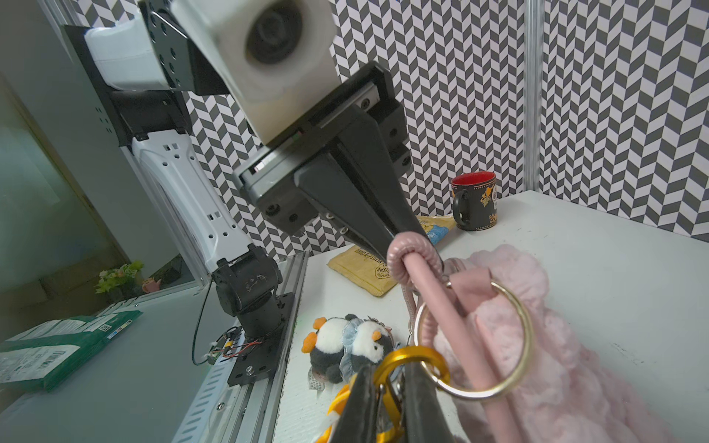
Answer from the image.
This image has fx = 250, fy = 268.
What depth would a depth sensor at the camera report for pixel (311, 404)? Report lengths in mm. Return JSON.
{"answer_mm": 295}

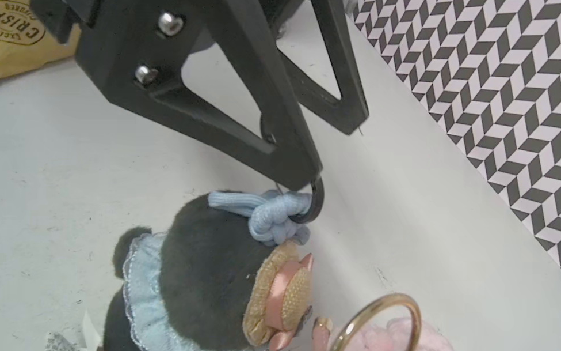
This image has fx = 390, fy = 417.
What depth would a depth sensor at the camera report for the decoration at (191, 287)? Report lengths in mm. Return JSON.
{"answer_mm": 157}

